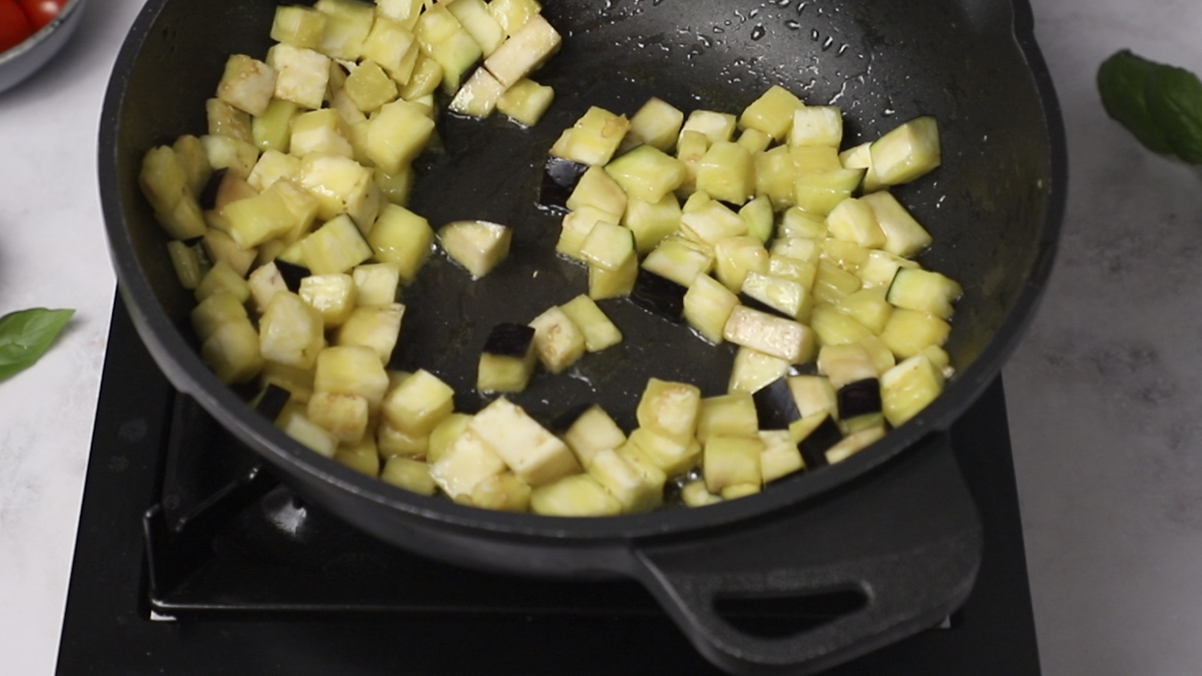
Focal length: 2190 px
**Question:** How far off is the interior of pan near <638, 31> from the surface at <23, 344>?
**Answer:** about 207 millimetres

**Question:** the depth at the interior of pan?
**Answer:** about 676 millimetres

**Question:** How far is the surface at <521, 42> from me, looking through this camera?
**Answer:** about 654 millimetres

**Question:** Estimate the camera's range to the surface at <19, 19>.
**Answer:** about 674 millimetres

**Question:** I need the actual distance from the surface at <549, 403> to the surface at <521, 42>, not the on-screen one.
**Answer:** about 117 millimetres

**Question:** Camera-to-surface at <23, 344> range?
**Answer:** about 633 millimetres

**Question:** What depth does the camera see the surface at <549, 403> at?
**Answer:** about 599 millimetres

